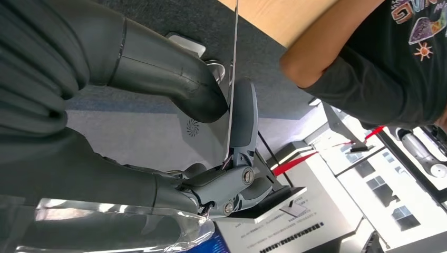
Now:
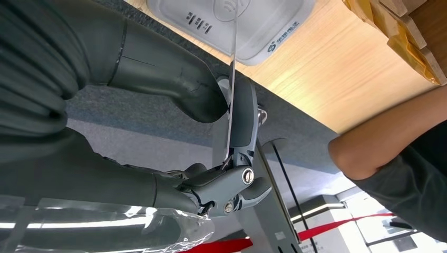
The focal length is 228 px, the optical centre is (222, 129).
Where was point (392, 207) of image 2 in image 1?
[342, 104]
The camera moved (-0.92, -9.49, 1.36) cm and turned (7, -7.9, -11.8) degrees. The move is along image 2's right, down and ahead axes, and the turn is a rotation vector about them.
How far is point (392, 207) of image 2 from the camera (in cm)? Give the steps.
Match in image 1: (342, 104)
Lens distortion: small
With the camera's turn undone = (342, 104) rotated by (-7, 7.9, 11.8) degrees = (385, 162)
Disparity in y = 162 − 207 = -45 px
Pixels from centre = 162 − 129 = 33 px
Depth = (focal length × move down − pixels from centre × move ahead) / disparity = (228 × (-9.49) − 33 × 1.36) / (-45) = (-2163.72 − 44.88) / (-45) = -2208.6 / (-45) = 49.1 cm
